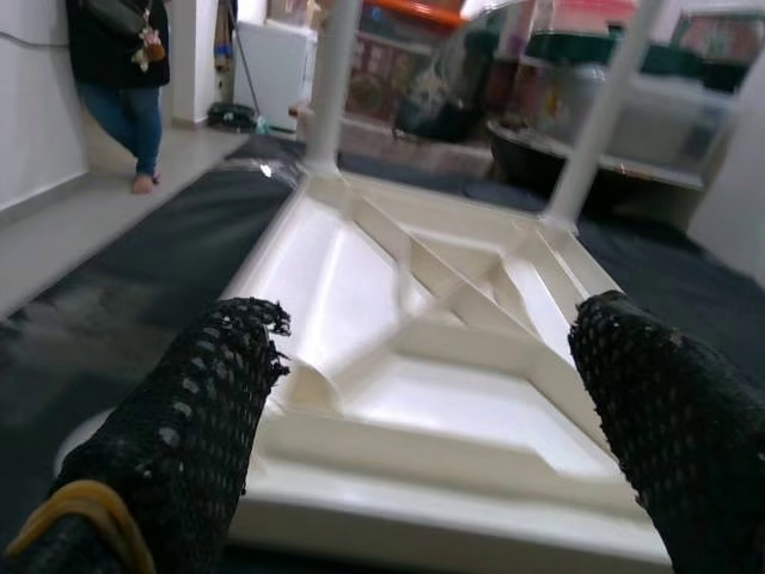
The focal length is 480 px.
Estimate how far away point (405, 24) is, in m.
1.004
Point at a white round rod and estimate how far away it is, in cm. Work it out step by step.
Location: (330, 95)
Edges: (317, 84), (347, 88)
Apparent size = sqrt((347 - 317)**2 + (88 - 84)**2) = 30 px
Physical size ~ 3.1 cm
Distance from the camera = focal length * physical size / apparent size = 480 * 3.1 / 30 = 49.6 cm
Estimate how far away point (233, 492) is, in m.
0.072
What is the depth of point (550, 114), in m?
0.886
